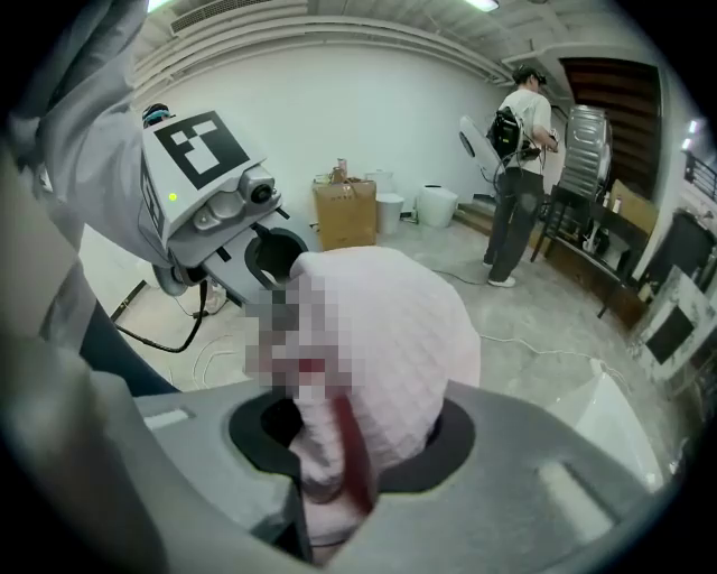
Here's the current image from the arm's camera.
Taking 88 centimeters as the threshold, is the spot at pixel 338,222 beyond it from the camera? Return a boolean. true
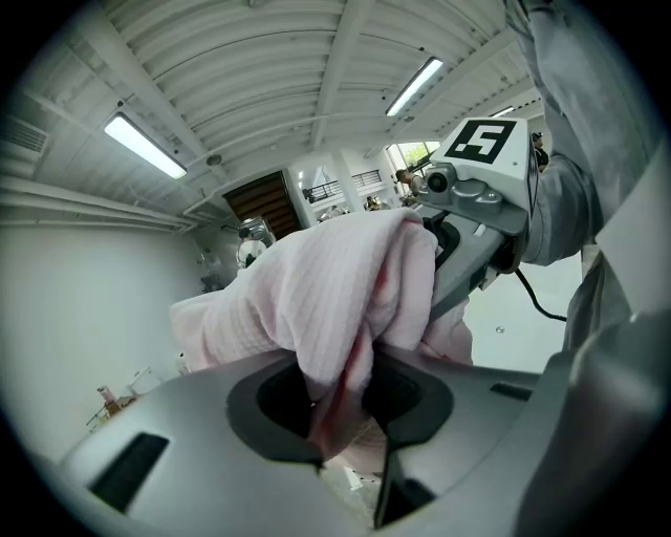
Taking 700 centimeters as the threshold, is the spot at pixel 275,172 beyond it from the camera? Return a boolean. false
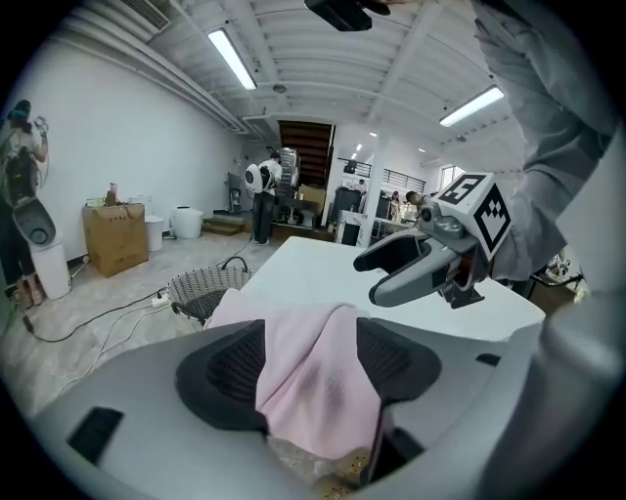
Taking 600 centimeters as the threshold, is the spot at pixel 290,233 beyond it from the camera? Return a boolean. false
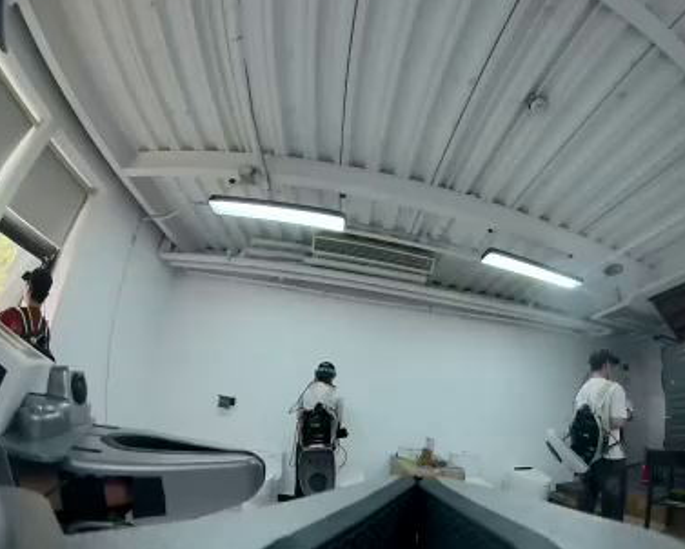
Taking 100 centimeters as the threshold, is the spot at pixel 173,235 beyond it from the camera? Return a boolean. true
